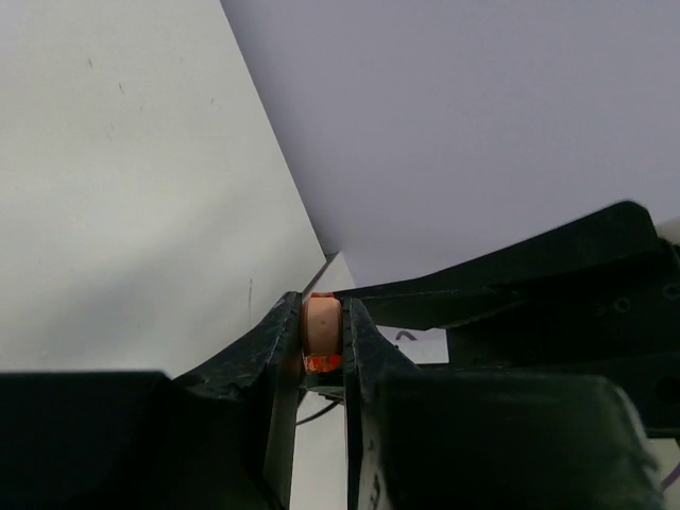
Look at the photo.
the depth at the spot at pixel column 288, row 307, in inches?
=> 5.1 inches
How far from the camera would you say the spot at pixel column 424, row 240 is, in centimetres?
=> 77.4 centimetres
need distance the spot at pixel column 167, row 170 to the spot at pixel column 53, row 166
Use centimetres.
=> 13.4 centimetres
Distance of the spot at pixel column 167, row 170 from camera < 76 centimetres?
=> Yes
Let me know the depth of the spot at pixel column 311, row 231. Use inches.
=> 31.0 inches
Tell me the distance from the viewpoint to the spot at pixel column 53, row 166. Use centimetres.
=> 38.7 centimetres
